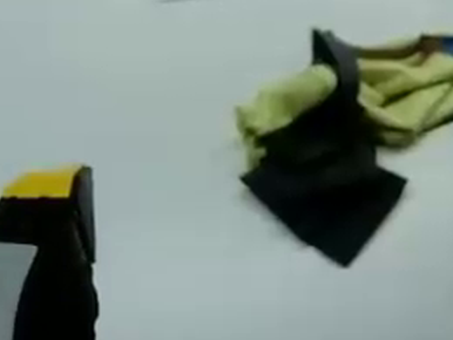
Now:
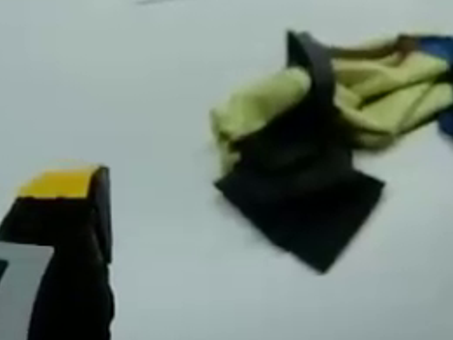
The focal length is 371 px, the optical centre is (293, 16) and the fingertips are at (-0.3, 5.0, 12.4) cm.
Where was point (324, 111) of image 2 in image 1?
[349, 109]
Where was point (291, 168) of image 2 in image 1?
[318, 162]
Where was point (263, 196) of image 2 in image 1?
[290, 190]
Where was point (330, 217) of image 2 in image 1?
[353, 212]
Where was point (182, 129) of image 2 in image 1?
[205, 126]
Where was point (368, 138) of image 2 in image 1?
[391, 136]
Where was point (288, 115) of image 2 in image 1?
[314, 112]
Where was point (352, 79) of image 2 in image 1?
[375, 78]
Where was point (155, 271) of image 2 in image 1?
[176, 264]
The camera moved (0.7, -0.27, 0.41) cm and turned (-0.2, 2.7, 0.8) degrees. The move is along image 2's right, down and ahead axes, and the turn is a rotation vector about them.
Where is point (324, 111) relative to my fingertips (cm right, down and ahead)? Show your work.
Match in image 1: (349, 109)
Lens distortion: small
Corrected for the turn = (349, 109) rotated by (0.2, -2.7, -0.8) degrees = (332, 106)
Shift in x = 332 − 324 = 8 px, too small to triangulate
Depth ≈ 28.6 cm
Right of the camera ≈ 2.5 cm
Down from the camera ≈ 7.5 cm
From the fingertips = (right, down, depth) − fingertips = (2.5, 7.5, 28.6) − (-0.3, 5.0, 12.4) = (2.8, 2.5, 16.2) cm
If I closed now, would that point be between the fingertips? no
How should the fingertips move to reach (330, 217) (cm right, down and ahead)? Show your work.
Match in image 1: (353, 212)
Lens distortion: too large to triangulate
Depth ≈ 23.7 cm
Right of the camera ≈ 2.6 cm
Down from the camera ≈ 14.3 cm
From the fingertips = (right, down, depth) − fingertips = (2.6, 14.3, 23.7) − (-0.3, 5.0, 12.4) = (2.9, 9.3, 11.3) cm
If I closed now, would that point be between the fingertips? no
